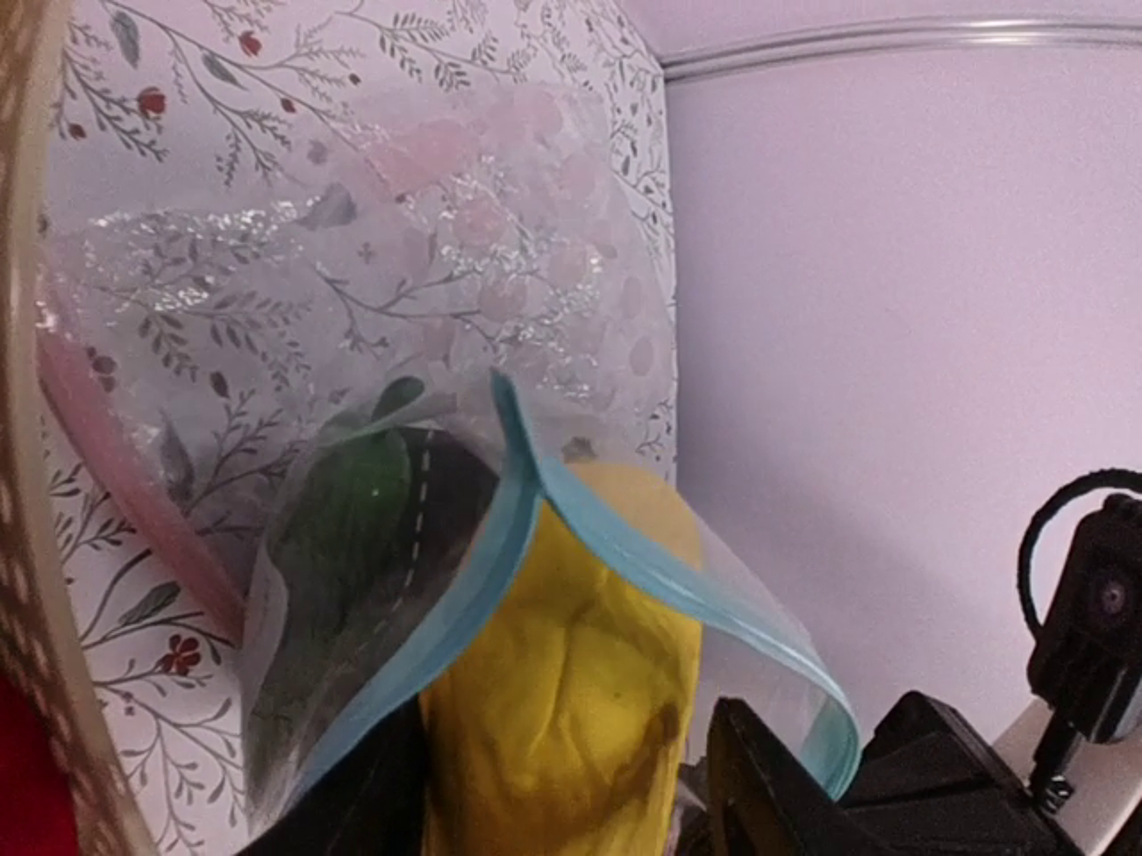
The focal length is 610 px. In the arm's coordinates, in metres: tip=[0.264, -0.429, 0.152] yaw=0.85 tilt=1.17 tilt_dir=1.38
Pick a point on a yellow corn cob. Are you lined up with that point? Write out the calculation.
Yellow corn cob: pixel (580, 698)
Spot straight below the gripper: (567, 727)
Offset right in the picture ≈ -0.007 m (measured in the arm's xy plane; from this camera angle, the point appears right of the landing spot)
Offset up in the picture ≈ 0.009 m
Picture right, in the arm's axes = (cos(yaw), sin(yaw)) = (cos(0.85), sin(0.85)) = (0.660, 0.751)
Picture up, in the arm's axes = (-sin(yaw), cos(yaw)) = (-0.751, 0.660)
Move = offset right * picture right + offset up * picture up = -0.007 * (0.660, 0.751) + 0.009 * (-0.751, 0.660) = (-0.011, 0.001) m
New position = tip + move = (0.264, -0.429) + (-0.011, 0.001) = (0.253, -0.428) m
Distance to move = sqrt((-0.011)^2 + 0.001^2) = 0.011 m
Lined up (within 0.02 m)? 0.011 < 0.02, so yes
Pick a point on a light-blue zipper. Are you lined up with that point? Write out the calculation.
Light-blue zipper: pixel (661, 571)
Spot straight below the gripper: (567, 727)
Offset right in the picture ≈ -0.003 m
Offset up in the picture ≈ 0.029 m
Picture right, in the arm's axes = (cos(yaw), sin(yaw)) = (cos(0.85), sin(0.85)) = (0.660, 0.751)
Picture up, in the arm's axes = (-sin(yaw), cos(yaw)) = (-0.751, 0.660)
Move = offset right * picture right + offset up * picture up = -0.003 * (0.660, 0.751) + 0.029 * (-0.751, 0.660) = (-0.024, 0.017) m
New position = tip + move = (0.264, -0.429) + (-0.024, 0.017) = (0.240, -0.412) m
Distance to move = sqrt((-0.024)^2 + 0.017^2) = 0.029 m
Lined up (within 0.02 m)? 0.029 >= 0.02, so no
